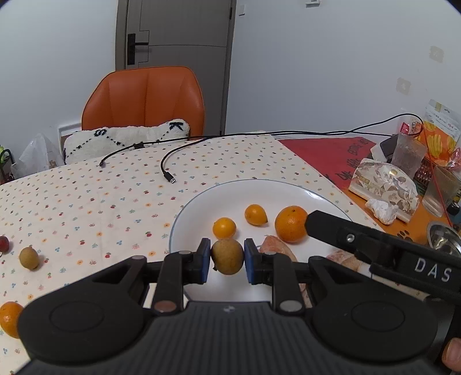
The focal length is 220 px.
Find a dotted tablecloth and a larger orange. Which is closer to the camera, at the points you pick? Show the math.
Dotted tablecloth: pixel (86, 202), depth ≈ 26.7 cm
Larger orange: pixel (291, 223), depth ≈ 22.1 cm
Depths: 22.1 < 26.7
Closer: larger orange
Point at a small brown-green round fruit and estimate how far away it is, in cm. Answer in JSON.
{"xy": [227, 256], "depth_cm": 13.2}
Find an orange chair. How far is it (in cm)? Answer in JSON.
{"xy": [144, 98], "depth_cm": 70.5}
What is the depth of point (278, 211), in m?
0.266
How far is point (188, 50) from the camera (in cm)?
129.9
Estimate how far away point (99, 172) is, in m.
0.337
